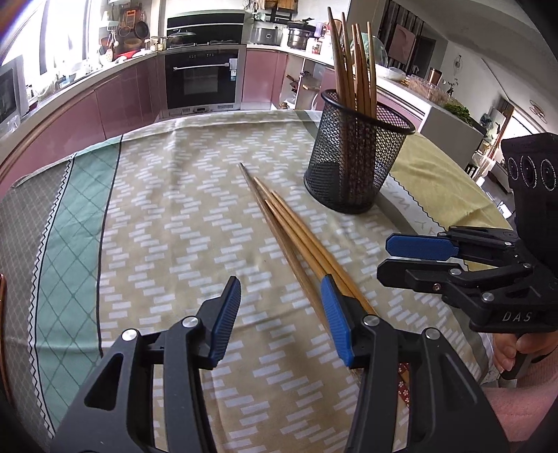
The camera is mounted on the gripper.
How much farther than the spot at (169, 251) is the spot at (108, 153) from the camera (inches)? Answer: Estimated 2.2 inches.
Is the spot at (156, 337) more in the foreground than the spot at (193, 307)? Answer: yes
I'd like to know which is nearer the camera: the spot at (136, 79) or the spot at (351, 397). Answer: The spot at (351, 397) is the nearer one.
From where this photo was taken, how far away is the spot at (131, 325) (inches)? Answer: That's 4.1 inches.
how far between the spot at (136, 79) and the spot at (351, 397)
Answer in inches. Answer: That's roughly 72.6 inches.
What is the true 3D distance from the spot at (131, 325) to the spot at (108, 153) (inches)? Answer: They're about 9.0 inches apart.
